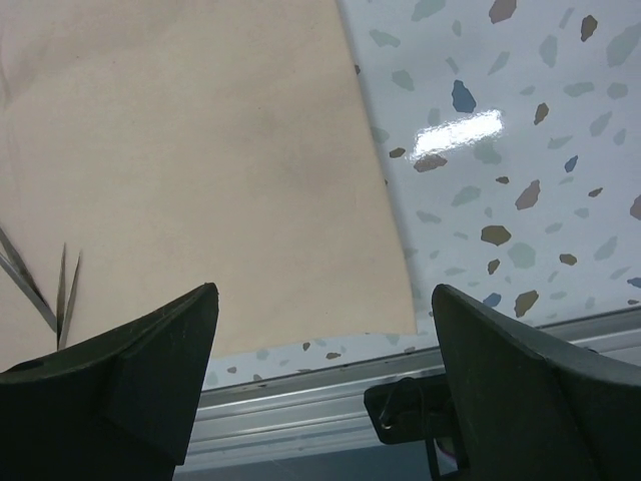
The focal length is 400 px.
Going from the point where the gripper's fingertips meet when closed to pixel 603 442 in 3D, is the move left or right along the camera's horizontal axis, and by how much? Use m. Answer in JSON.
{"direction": "right", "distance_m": 0.043}

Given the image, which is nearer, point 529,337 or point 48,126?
point 529,337

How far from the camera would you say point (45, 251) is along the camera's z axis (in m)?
0.316

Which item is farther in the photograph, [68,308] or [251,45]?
[68,308]

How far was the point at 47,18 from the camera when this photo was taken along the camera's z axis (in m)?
0.236

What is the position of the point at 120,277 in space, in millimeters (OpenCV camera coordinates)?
(-171, 25, 322)

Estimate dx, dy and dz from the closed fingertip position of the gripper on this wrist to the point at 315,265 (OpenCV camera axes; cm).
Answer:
(-0.8, -0.4, 15.2)

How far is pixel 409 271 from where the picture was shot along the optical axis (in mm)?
301

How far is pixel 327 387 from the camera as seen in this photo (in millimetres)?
365

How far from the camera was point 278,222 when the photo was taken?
0.944 feet

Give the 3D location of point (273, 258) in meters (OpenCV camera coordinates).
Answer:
(-0.042, 0.009, 0.302)

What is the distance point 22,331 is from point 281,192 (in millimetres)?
290

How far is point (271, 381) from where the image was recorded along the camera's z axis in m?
0.369

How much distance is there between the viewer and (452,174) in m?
0.264

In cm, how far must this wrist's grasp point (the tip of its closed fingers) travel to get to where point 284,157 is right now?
14.2

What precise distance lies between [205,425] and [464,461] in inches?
10.03

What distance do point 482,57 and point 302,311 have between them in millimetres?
219

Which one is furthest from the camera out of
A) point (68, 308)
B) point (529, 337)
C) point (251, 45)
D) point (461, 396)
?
point (68, 308)

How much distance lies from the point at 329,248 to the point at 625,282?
22.2 centimetres

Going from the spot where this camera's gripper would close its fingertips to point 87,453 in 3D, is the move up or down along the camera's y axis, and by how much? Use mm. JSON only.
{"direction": "down", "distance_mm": 19}

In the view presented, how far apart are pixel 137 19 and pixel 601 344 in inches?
15.90

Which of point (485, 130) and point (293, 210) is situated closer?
point (485, 130)

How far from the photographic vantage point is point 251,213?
0.286m

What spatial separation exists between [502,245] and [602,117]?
0.100 metres

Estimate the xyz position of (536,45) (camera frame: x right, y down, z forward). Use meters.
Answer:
(0.120, -0.116, 0.224)

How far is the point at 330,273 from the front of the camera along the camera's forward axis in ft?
0.996

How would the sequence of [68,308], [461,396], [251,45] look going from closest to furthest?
[461,396] < [251,45] < [68,308]
